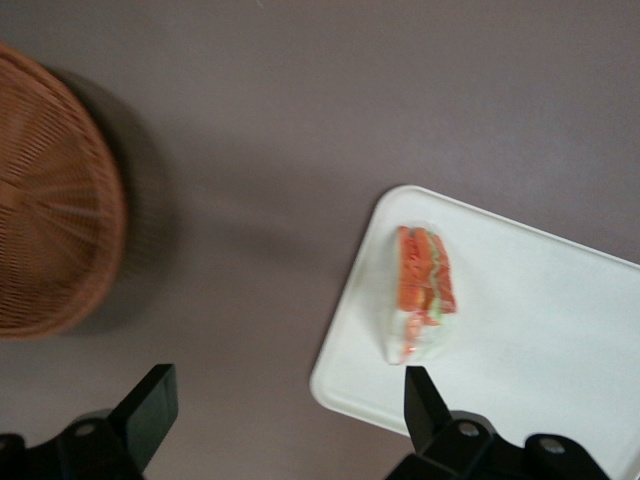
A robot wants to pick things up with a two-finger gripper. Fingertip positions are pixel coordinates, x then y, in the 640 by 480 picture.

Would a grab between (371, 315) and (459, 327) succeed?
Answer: Yes

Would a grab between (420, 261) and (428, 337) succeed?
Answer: No

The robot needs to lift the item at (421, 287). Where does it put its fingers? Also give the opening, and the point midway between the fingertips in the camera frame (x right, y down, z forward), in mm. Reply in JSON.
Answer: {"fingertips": [[381, 290], [468, 307]], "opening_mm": 76, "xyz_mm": [88, 46, 334]}

